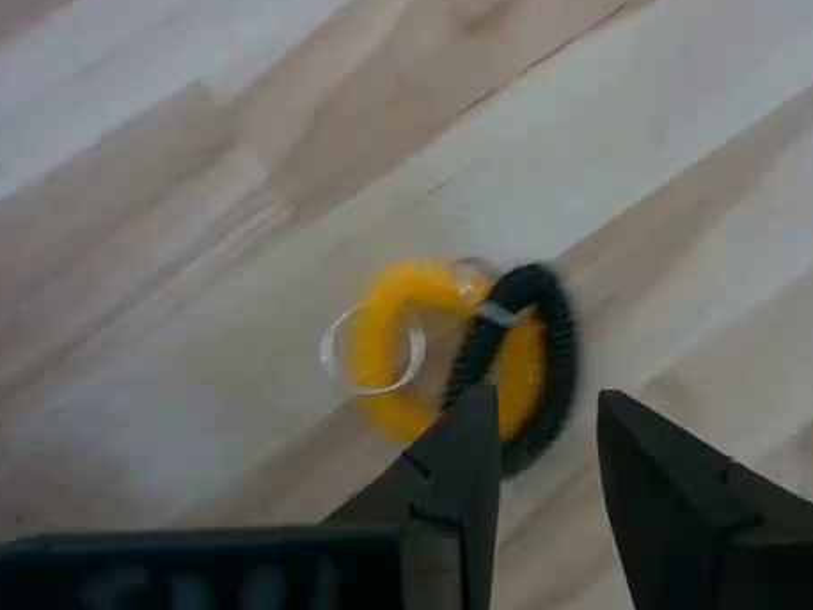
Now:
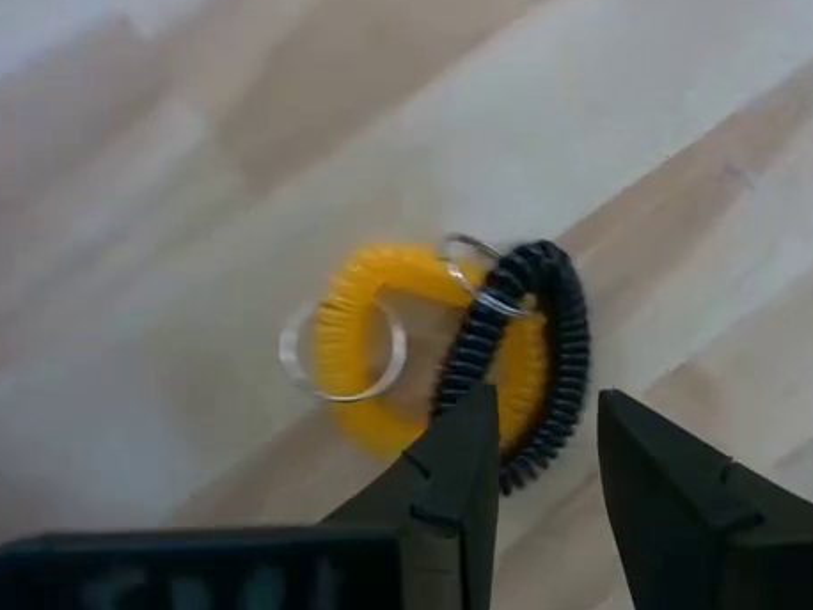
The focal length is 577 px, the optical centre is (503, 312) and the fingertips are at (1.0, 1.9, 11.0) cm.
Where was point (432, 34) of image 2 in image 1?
[450, 89]
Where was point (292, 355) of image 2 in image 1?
[329, 357]
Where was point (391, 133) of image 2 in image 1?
[414, 172]
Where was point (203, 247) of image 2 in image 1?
[258, 267]
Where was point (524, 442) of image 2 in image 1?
[522, 434]
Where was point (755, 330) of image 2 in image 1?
[732, 340]
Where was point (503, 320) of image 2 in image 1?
[502, 330]
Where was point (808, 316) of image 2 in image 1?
[782, 328]
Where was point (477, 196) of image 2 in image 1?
[486, 223]
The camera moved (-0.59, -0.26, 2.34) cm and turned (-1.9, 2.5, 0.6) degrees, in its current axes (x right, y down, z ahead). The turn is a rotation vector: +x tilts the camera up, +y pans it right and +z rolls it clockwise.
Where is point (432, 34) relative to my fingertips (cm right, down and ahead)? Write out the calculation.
Same point in image 1: (450, 89)
Lens distortion: small
With the camera's turn undone = (450, 89) rotated by (1.9, -2.5, -0.6) degrees = (421, 66)
Disparity in y = 66 - 34 = 32 px
Pixels from centre = 66 - 312 = -246 px
Depth = (focal length * move down - pixels from centre * move ahead) / disparity = (577 * (-0.26) - (-246) * 2.34) / 32 = (-150.02 - (-575.64)) / 32 = 425.62 / 32 = 13.3 cm
Right of the camera = (x - centre x) * depth / focal length = (432 - 503) * 13.3 / 577 = -1.6 cm
Down from the camera = (y - centre y) * depth / focal length = (34 - 312) * 13.3 / 577 = -6.4 cm
From the fingertips = (right, down, depth) - fingertips = (-1.6, -6.4, 13.3) - (1.0, 1.9, 11.0) = (-2.6, -8.3, 2.3) cm
Between the fingers? no
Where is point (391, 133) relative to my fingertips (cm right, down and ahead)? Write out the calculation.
Same point in image 1: (414, 172)
Lens distortion: small
With the camera's turn undone = (414, 172) rotated by (1.9, -2.5, -0.6) degrees = (386, 151)
Disparity in y = 151 - 133 = 18 px
Pixels from centre = 151 - 312 = -161 px
Depth = (focal length * move down - pixels from centre * move ahead) / disparity = (577 * (-0.26) - (-161) * 2.34) / 18 = (-150.02 - (-376.74)) / 18 = 226.72 / 18 = 12.6 cm
Right of the camera = (x - centre x) * depth / focal length = (391 - 503) * 12.6 / 577 = -2.4 cm
Down from the camera = (y - centre y) * depth / focal length = (133 - 312) * 12.6 / 577 = -3.9 cm
From the fingertips = (right, down, depth) - fingertips = (-2.4, -3.9, 12.6) - (1.0, 1.9, 11.0) = (-3.4, -5.8, 1.6) cm
Between the fingers? no
